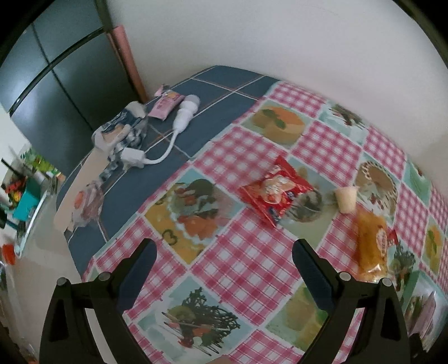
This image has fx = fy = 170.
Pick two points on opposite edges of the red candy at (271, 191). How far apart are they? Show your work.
True size ≈ 8.0 cm
Edge pixels: (254, 209), (294, 169)
Size in pixels = sqrt((294 - 254)^2 + (209 - 169)^2) = 57 px
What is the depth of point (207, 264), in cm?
21.8
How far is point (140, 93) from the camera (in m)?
1.14
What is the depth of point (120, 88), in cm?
93.9
